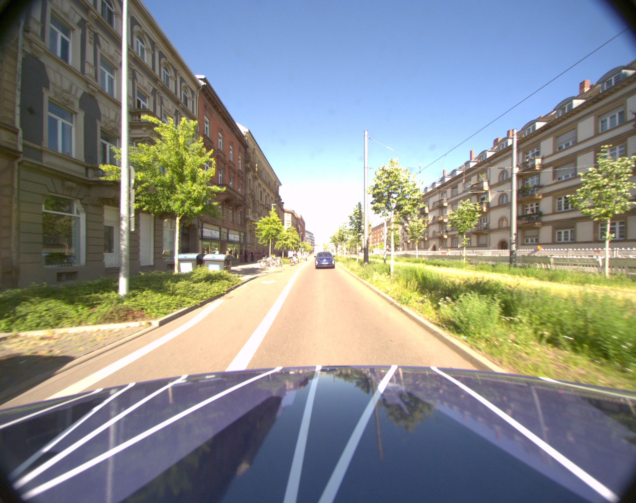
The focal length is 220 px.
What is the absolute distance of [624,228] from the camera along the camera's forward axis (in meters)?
18.1

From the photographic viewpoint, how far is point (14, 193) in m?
8.04

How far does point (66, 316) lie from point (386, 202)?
35.8 ft

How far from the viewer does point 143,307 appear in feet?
18.1

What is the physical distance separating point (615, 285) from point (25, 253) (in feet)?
77.9

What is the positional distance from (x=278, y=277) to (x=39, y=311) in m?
10.9

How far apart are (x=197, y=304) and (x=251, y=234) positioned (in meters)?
30.2

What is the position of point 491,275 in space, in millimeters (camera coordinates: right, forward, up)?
(11222, 14538, -1414)

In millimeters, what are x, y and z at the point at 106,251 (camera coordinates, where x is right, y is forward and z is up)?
(-12143, 12770, 160)

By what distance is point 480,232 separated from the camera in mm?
33713

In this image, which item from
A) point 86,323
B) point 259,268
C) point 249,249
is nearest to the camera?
point 86,323

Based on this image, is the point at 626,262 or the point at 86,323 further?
the point at 626,262

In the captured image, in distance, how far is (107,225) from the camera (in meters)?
12.0

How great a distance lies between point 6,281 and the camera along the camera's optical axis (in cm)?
789

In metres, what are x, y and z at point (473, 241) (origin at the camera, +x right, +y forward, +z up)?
(25.12, 36.26, 2.11)

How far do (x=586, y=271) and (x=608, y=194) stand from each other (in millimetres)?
4122

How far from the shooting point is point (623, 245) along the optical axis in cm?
1813

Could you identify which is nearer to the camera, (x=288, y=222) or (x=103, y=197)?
(x=103, y=197)

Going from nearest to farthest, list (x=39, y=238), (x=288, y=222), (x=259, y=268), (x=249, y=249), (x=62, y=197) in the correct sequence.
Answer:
(x=39, y=238), (x=62, y=197), (x=259, y=268), (x=249, y=249), (x=288, y=222)

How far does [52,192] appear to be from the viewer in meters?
9.25

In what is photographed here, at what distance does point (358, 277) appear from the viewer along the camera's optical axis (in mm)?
12370

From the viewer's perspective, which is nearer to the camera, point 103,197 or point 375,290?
point 375,290

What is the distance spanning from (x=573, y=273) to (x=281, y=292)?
1564cm
